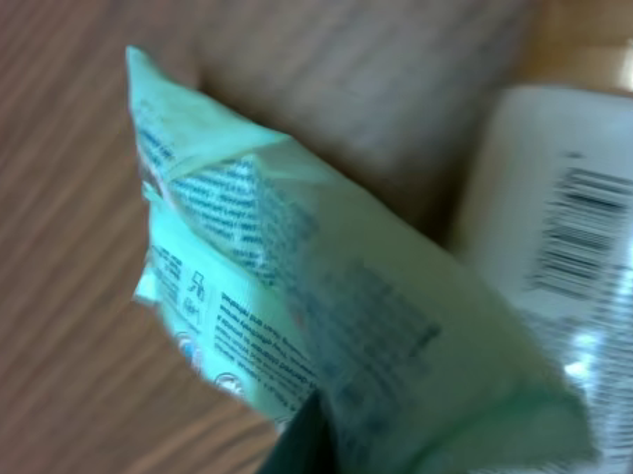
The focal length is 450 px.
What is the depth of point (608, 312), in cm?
9.4
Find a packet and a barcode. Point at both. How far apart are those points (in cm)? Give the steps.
Packet: pixel (306, 297), depth ≈ 8.9 cm
Barcode: pixel (591, 204), depth ≈ 9.1 cm
Offset across the image ≈ 6.1 cm
Depth offset = 9.1 − 8.9 = 0.2 cm
Straight-line distance = √(offset across the image² + depth offset²) = √(6.1² + 0.2²) = 6.1 cm
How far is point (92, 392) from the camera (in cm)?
17.2
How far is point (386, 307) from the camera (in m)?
0.08
